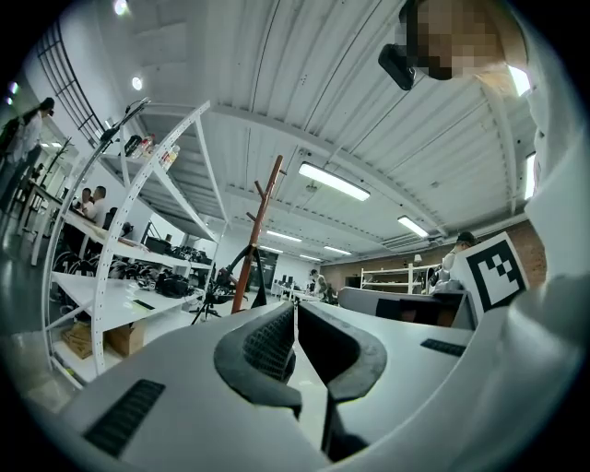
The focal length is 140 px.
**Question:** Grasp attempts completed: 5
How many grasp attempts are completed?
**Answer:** 5 grasp attempts have been completed.

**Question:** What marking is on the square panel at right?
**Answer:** It has a black-and-white, blocky fiducial-style marker.

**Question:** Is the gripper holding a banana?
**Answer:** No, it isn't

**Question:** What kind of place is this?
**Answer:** An indoor workshop or lab

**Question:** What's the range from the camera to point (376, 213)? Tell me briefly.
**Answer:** Along the camera's viewing axis, point (376, 213) is 295 cm out.

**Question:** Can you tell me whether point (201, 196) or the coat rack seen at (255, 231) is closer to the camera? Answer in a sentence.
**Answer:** Between point (201, 196) and the coat rack seen at (255, 231), the one closer to the camera is the coat rack seen at (255, 231).

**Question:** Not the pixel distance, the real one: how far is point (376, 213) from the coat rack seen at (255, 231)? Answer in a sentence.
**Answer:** Between point (376, 213) and the coat rack seen at (255, 231), the distance is 320 cm.

